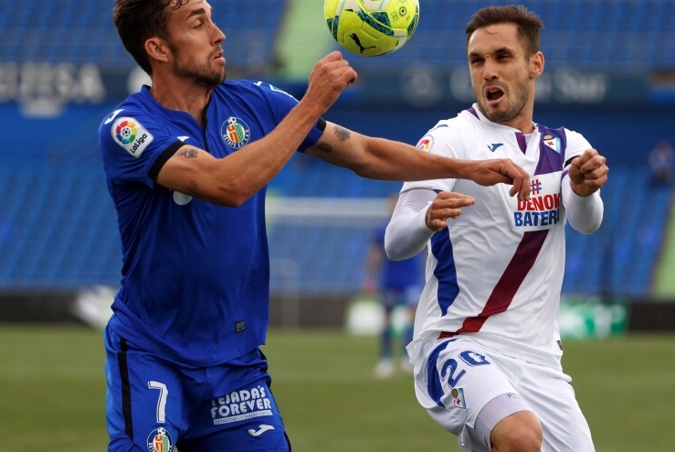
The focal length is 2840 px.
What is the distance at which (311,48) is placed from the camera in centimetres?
6641

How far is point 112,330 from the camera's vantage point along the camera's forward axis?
37.2ft

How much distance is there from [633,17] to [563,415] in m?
55.5

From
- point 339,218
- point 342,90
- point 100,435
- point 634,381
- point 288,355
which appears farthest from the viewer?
point 339,218

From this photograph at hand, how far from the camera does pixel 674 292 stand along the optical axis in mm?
57827

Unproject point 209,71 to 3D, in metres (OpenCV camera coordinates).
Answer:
(-0.51, -0.61, 11.34)

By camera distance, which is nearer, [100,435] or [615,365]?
[100,435]

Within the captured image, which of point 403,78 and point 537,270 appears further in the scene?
point 403,78

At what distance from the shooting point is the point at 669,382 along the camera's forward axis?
34233mm

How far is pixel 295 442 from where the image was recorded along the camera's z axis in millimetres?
24026

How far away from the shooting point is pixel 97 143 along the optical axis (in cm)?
6730

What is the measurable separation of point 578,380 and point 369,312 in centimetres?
2078

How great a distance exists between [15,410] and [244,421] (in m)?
17.6

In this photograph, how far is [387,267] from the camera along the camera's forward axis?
130 ft

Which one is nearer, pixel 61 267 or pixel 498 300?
pixel 498 300

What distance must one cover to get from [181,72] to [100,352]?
32.9m

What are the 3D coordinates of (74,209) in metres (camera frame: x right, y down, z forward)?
(-5.95, -0.38, 64.24)

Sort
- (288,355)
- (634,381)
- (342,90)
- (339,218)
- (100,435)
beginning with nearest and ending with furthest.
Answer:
(342,90) < (100,435) < (634,381) < (288,355) < (339,218)

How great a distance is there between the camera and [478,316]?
12.4 meters

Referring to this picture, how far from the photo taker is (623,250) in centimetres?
5913

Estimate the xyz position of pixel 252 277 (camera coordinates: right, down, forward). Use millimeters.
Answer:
(-341, 207, 11415)

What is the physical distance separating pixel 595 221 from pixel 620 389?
802 inches

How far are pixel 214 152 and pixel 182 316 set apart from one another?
673 millimetres
